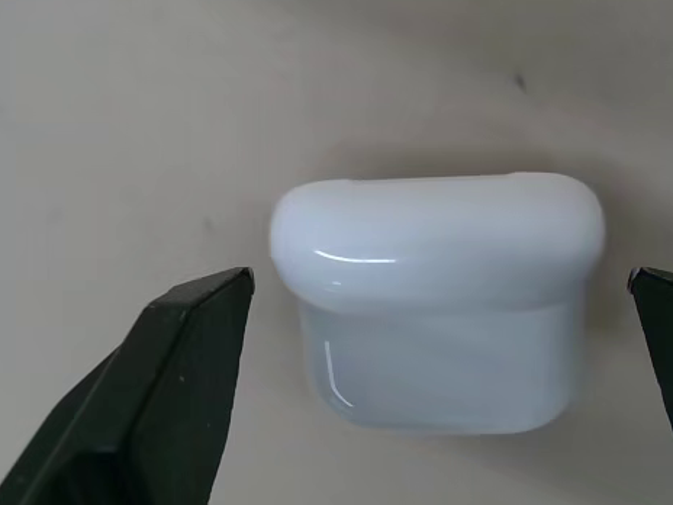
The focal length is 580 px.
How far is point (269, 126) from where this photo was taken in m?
0.108

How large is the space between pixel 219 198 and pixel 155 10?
36mm

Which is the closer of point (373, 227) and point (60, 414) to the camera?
point (60, 414)

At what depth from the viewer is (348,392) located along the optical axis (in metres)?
0.099

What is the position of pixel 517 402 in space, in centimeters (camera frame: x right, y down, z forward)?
(3.0, 2.5, 9.3)

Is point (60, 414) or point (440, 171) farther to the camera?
point (440, 171)

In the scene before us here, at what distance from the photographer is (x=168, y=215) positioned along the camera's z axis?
0.117 metres

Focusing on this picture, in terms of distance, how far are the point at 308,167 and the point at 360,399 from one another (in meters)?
0.043

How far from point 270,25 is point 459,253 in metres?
0.055

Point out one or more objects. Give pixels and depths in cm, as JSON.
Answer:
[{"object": "white case", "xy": [438, 301], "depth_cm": 8.6}]

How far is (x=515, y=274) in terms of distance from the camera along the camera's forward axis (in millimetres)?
82

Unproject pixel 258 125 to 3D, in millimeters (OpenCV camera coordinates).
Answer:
(-14, -24, 108)

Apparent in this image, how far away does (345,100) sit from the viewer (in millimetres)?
103

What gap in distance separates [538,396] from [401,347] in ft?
0.080

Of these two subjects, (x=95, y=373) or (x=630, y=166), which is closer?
(x=95, y=373)

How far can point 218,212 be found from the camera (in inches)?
4.49

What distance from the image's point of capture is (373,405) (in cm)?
9.8

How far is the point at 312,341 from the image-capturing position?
0.325 ft
